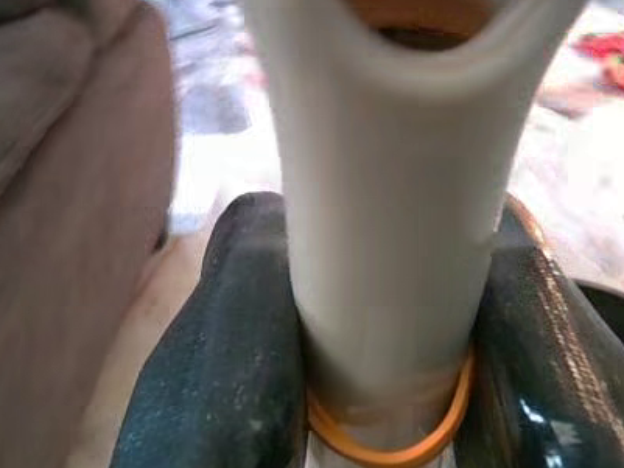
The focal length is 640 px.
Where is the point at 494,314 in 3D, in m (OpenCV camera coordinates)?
(0.019, 0.008, 0.067)

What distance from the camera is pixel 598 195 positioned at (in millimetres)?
1193

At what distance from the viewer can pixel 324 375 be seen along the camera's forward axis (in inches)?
2.66

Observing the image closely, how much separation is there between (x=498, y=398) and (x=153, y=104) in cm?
89.1

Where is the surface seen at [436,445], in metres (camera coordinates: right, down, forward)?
(0.014, 0.023, 0.071)

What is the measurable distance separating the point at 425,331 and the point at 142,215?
87.7 centimetres

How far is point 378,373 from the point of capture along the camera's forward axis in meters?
0.065

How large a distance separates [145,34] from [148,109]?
0.345 ft

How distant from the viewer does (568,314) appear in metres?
0.066

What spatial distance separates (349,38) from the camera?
0.179 ft

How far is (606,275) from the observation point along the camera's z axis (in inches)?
41.12

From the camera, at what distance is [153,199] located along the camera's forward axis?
3.083 feet

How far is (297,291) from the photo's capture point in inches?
2.55

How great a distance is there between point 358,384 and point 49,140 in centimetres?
65.7

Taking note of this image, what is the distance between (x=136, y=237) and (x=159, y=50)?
0.272 meters

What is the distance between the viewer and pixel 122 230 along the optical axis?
2.735 ft

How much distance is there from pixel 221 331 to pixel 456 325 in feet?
0.076

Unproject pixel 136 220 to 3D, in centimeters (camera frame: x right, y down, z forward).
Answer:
(-24.1, -2.0, 87.5)
